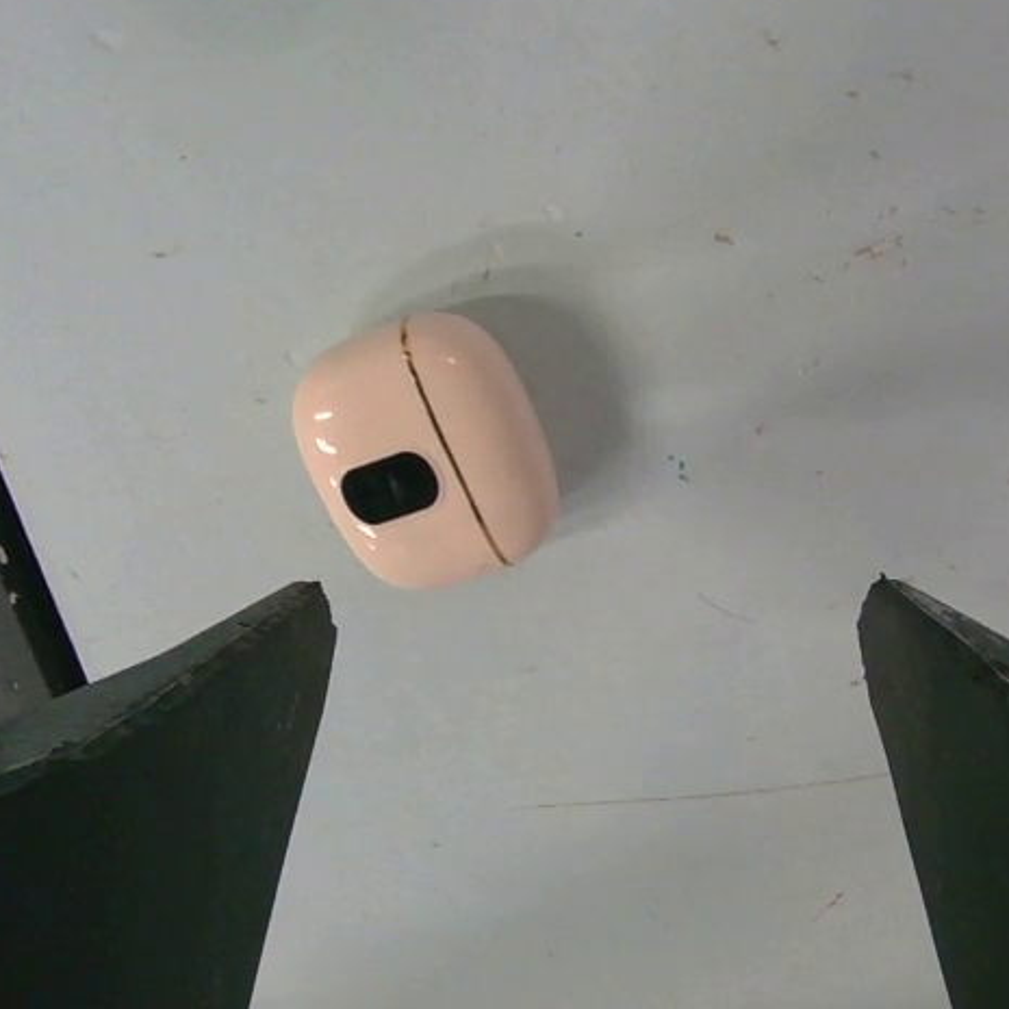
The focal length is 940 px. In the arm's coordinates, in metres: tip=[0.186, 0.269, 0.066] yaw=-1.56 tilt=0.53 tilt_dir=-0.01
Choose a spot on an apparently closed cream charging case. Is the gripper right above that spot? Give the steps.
Apparently closed cream charging case: at (426, 452)
Spot straight below the gripper: (593, 483)
Gap right in the image ≈ -0.031 m
Gap up in the image ≈ 0.014 m
Image right, in the arm's axes = (cos(yaw), sin(yaw)) = (cos(-1.56), sin(-1.56)) = (0.011, -1.000)
Image up, in the arm's axes = (-sin(yaw), cos(yaw)) = (1.000, 0.011)
Move = gap right × image right + gap up × image up = -0.031 × (0.011, -1.000) + 0.014 × (1.000, 0.011) = (0.014, 0.031) m
Target = tip + move = (0.186, 0.269) + (0.014, 0.031) = (0.200, 0.300) m
Distance to move = √(0.014² + 0.031²) = 0.034 m
Lined up (within 0.02 m)? 0.034 ≥ 0.02, so no
